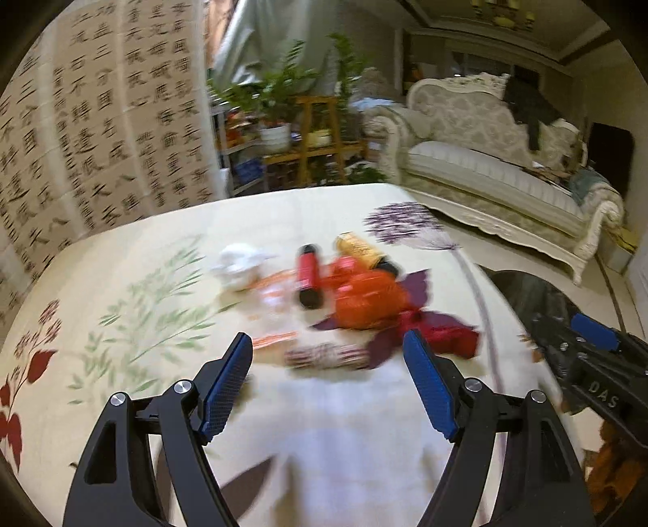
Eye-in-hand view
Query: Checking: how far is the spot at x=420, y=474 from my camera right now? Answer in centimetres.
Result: 10.5 cm.
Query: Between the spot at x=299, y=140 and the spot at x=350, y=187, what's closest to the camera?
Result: The spot at x=350, y=187.
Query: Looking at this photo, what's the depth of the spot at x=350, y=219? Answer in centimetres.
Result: 32.2 cm.
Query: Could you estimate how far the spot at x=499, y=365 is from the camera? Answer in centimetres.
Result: 15.3 cm.
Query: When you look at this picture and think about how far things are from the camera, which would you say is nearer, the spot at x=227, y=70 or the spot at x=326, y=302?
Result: The spot at x=326, y=302.
